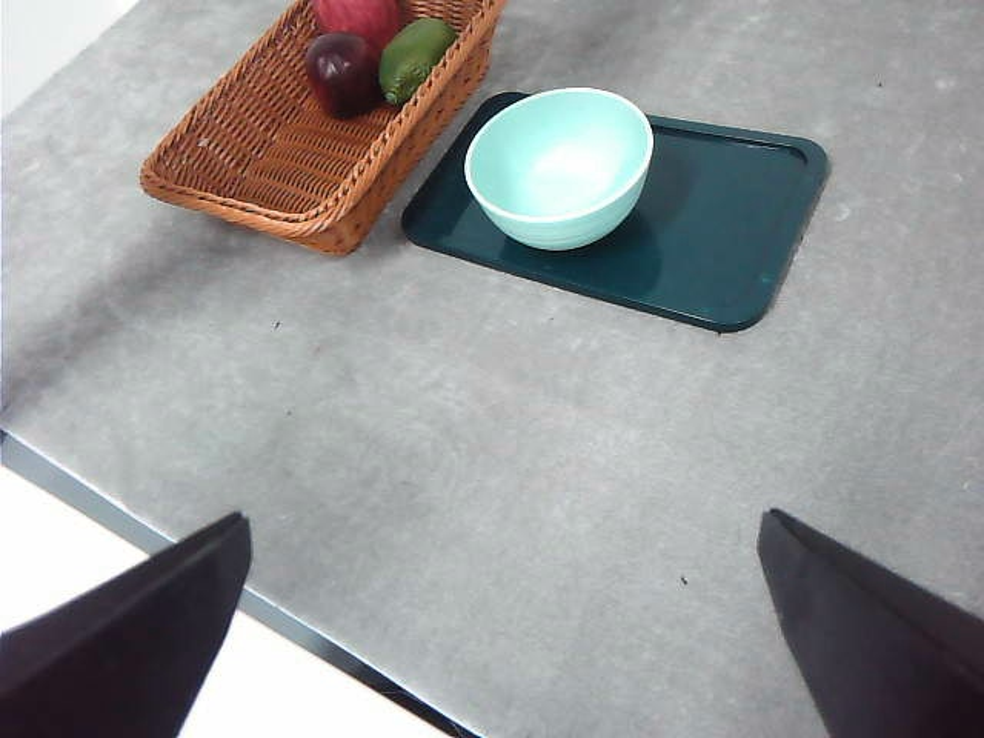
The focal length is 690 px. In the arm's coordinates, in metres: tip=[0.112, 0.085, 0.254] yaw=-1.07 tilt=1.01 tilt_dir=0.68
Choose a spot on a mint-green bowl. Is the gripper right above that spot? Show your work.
Mint-green bowl: at (558, 165)
Going straight down, the gripper lands at: (646, 732)
Offset right in the image ≈ -0.018 m
Offset up in the image ≈ 0.354 m
Image right, in the arm's axes = (cos(yaw), sin(yaw)) = (cos(-1.07), sin(-1.07)) = (0.480, -0.877)
Image up, in the arm's axes = (-sin(yaw), cos(yaw)) = (0.877, 0.480)
Move = offset right · image right + offset up · image up = -0.018 · (0.480, -0.877) + 0.354 · (0.877, 0.480) = (0.302, 0.186) m
Goal = tip + move = (0.112, 0.085) + (0.302, 0.186) = (0.414, 0.271) m
Distance to move = √(0.302² + 0.186²) = 0.355 m
Lined up (within 0.02 m)? 0.355 ≥ 0.02, so no
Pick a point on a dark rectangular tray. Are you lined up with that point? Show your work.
Dark rectangular tray: at (701, 252)
Going straight down, the gripper lands at: (646, 732)
Offset right in the image ≈ 0.066 m
Offset up in the image ≈ 0.269 m
Image right, in the arm's axes = (cos(yaw), sin(yaw)) = (cos(-1.07), sin(-1.07)) = (0.480, -0.877)
Image up, in the arm's axes = (-sin(yaw), cos(yaw)) = (0.877, 0.480)
Move = offset right · image right + offset up · image up = 0.066 · (0.480, -0.877) + 0.269 · (0.877, 0.480) = (0.268, 0.071) m
Goal = tip + move = (0.112, 0.085) + (0.268, 0.071) = (0.380, 0.156) m
Distance to move = √(0.268² + 0.071²) = 0.277 m
Lined up (within 0.02 m)? 0.277 ≥ 0.02, so no
